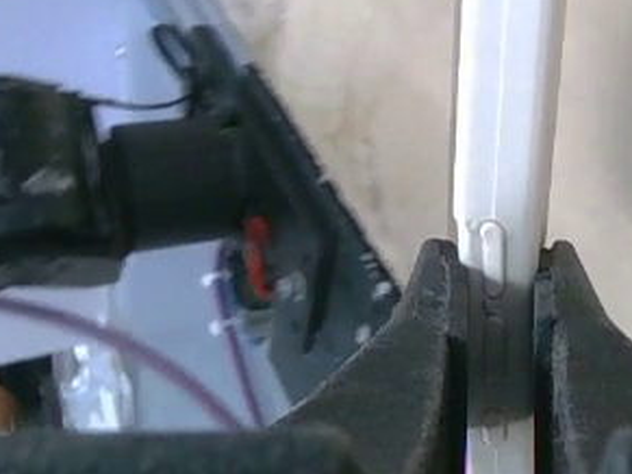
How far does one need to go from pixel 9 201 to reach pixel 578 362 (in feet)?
1.15

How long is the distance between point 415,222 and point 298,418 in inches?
10.47

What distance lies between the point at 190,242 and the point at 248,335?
0.08m

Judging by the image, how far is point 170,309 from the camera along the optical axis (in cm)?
67.8

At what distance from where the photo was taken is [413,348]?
0.323 ft

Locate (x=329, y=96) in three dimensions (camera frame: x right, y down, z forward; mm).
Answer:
(6, -59, 402)

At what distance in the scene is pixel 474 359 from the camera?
95 millimetres

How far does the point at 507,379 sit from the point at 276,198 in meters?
0.36

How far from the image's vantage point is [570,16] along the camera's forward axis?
238 mm

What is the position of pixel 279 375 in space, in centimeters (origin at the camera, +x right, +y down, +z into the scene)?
(-1.6, 6.8, 48.9)

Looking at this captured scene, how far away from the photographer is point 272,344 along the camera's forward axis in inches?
19.29

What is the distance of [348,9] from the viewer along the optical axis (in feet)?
1.22

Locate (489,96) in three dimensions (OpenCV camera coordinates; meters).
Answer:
(0.021, -0.017, 0.114)

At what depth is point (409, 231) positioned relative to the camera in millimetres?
353

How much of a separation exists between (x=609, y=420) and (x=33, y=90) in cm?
39.1

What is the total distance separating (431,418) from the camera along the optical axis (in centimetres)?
8.1

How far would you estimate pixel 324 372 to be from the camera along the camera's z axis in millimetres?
439

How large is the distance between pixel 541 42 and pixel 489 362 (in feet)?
0.13
